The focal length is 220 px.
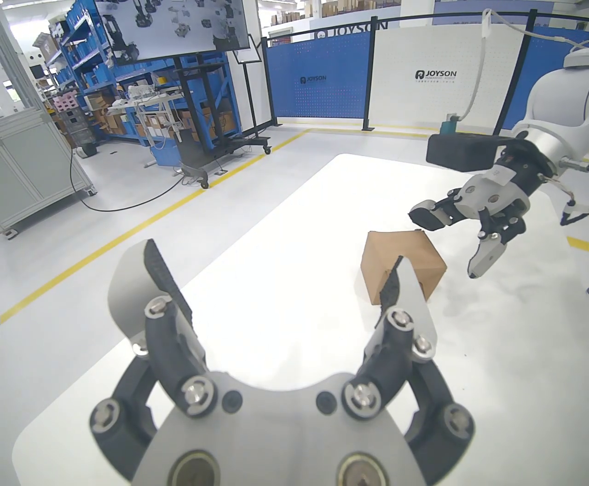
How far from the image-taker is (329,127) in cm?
326.1

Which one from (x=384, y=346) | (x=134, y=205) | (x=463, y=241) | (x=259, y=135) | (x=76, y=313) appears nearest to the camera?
(x=384, y=346)

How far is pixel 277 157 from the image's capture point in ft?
8.35

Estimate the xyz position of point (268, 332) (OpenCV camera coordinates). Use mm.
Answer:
(-18, 121, 311)

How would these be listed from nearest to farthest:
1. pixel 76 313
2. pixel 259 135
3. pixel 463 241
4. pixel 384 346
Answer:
1. pixel 384 346
2. pixel 463 241
3. pixel 76 313
4. pixel 259 135

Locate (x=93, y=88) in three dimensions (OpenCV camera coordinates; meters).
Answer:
(-2.911, -2.461, 3.130)

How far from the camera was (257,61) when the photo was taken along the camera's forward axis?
8.701ft

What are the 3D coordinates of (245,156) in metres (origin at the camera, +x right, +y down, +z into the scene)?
(-0.436, -1.120, 2.696)

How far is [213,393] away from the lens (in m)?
0.06

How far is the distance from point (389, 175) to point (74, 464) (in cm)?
82.3

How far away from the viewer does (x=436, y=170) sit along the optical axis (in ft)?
2.07

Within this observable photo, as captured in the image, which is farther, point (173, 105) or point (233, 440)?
point (173, 105)

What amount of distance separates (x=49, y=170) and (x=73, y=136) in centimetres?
237.8

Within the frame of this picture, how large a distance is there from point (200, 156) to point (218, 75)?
1085mm

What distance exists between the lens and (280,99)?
3368mm

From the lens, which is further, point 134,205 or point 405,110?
point 405,110

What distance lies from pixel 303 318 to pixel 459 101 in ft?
10.35

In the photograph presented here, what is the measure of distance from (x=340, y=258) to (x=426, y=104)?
3.02 metres

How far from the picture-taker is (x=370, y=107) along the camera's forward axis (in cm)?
275.2

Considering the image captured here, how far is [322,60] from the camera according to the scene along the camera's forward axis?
8.867ft

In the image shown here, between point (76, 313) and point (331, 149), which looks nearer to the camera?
point (76, 313)

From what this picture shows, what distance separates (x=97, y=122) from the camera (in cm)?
397.9

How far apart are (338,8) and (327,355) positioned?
4771 mm
